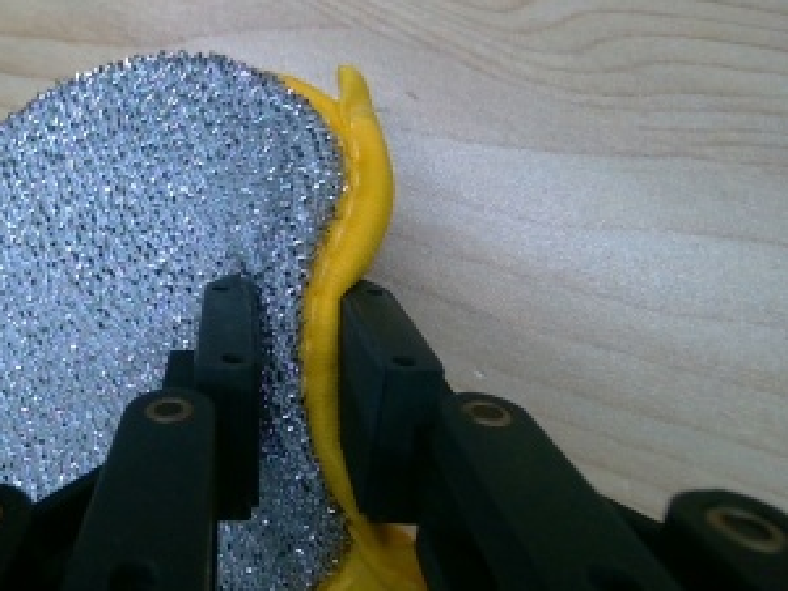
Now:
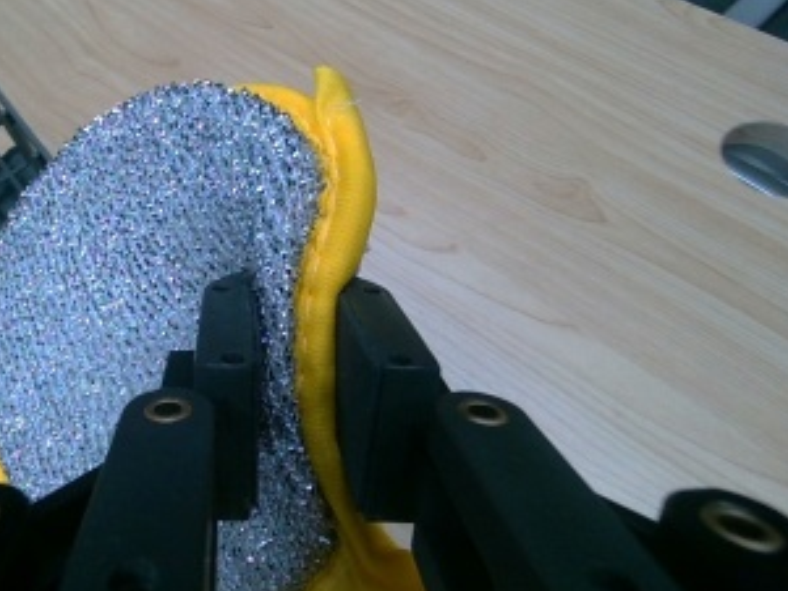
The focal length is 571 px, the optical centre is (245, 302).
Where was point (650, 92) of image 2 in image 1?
out of view
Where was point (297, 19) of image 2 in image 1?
out of view
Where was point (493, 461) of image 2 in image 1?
on the gripper
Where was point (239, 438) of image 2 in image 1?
on the gripper
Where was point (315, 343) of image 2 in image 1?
moved
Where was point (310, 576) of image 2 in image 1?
moved
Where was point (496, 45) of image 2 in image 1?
out of view
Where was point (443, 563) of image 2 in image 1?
on the gripper
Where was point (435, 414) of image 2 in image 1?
on the gripper
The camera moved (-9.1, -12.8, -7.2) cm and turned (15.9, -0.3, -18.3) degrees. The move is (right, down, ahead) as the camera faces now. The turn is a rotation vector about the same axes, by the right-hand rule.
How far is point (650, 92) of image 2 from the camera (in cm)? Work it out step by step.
Same point in image 1: out of view, so can't triangulate
Depth ≈ 32.0 cm
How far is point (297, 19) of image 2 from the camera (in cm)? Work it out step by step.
Same point in image 1: out of view, so can't triangulate
Depth ≈ 37.0 cm
